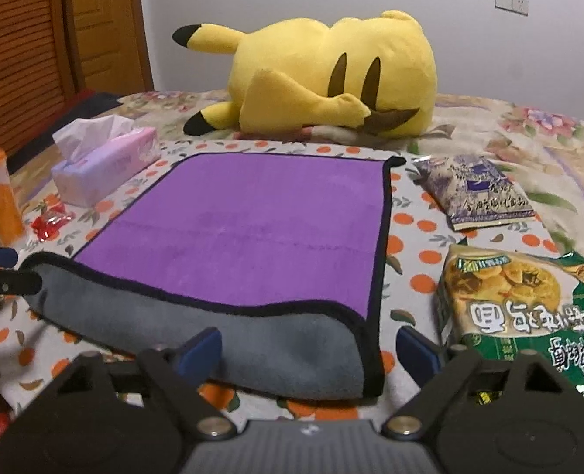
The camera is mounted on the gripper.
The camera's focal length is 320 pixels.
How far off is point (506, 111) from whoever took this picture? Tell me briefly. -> Its depth is about 65.9 cm.
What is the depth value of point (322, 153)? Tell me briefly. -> It's about 45.1 cm away.
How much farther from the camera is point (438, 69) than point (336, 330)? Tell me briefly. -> Point (438, 69) is 112.5 cm farther back.
